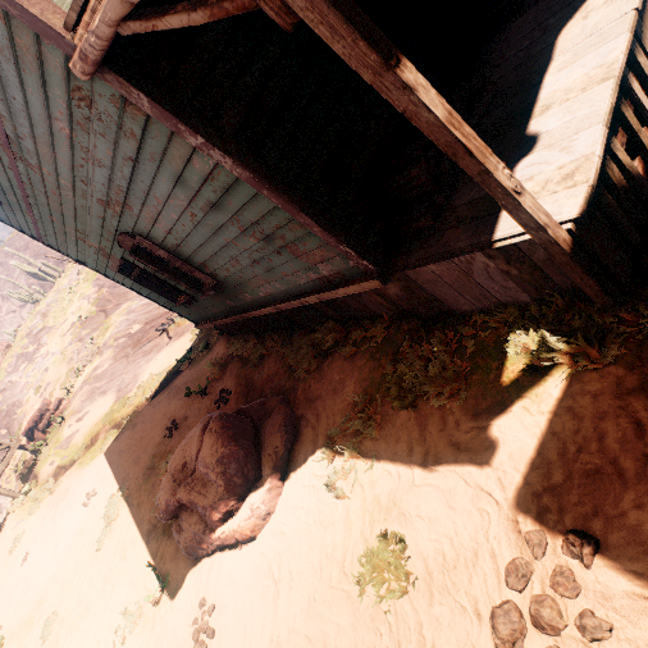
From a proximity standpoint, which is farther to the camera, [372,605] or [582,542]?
[372,605]

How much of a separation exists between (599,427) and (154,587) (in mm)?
7427

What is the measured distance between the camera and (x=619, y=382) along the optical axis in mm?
2860

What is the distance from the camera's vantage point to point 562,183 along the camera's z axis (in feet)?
9.55

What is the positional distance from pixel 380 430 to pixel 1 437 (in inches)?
1223

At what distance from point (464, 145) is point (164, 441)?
1036cm

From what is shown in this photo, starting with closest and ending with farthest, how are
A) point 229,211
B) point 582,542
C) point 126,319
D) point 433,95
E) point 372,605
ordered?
point 433,95 → point 582,542 → point 372,605 → point 229,211 → point 126,319

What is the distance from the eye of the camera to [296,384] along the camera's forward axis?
23.1 ft

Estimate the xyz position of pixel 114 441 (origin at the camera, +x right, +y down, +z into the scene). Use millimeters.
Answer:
(-6831, 3817, 13247)

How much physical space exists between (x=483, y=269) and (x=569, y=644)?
261 centimetres

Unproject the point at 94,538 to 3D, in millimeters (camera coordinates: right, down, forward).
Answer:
(-5562, 5182, 9793)

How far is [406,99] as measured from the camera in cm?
215

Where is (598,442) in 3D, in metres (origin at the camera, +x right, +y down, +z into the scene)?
(1.85, 0.80, 2.77)

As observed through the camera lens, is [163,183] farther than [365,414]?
No

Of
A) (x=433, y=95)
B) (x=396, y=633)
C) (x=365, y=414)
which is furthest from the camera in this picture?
(x=365, y=414)

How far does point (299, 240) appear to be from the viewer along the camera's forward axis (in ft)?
14.5

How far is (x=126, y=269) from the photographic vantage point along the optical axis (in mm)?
9125

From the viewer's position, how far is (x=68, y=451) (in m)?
15.9

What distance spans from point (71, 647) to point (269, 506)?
5.75m

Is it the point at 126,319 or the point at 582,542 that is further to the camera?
the point at 126,319

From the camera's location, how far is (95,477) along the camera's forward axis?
40.5 feet

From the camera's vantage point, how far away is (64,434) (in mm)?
16664

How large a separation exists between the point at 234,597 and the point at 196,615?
101cm
